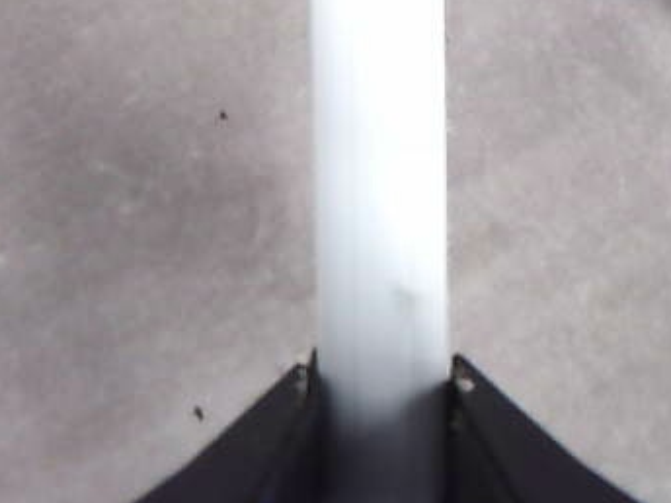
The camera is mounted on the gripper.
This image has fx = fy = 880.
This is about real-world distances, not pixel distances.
How far does the spot at 504,500 sit from the spot at 361,453? My estimate is 1.1 inches.
How far does the spot at 75,28 sit from the spot at 61,147? My estimate is 2.1 inches.
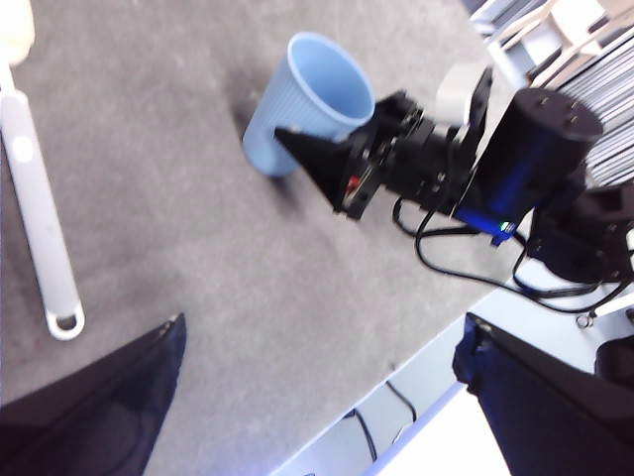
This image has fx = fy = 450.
How far does the spot at 369,392 sit from the spot at 584,207? My estimate is 8.7 inches.
How far does the spot at 303,388 sit from the spot at 403,25? My estimate is 23.2 inches.
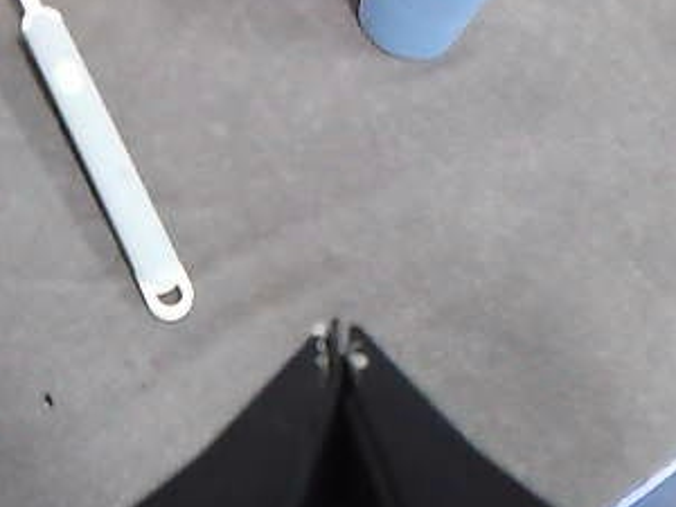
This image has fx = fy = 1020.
How far does the spot at 64,420 sit from the spot at 593,149? My estimate is 12.3 inches.
How far does the spot at 226,122 sit from the spot at 82,102? My estimate is 2.8 inches.
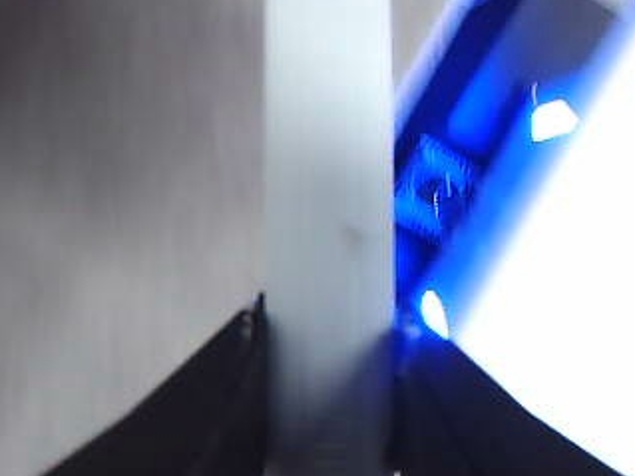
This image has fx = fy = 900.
How far does the spot at 196,194 sit from the spot at 16,170? My estimate is 2.0 inches.
How far does the spot at 18,126 sit from the spot at 305,66? My estimate is 6.5 inches.
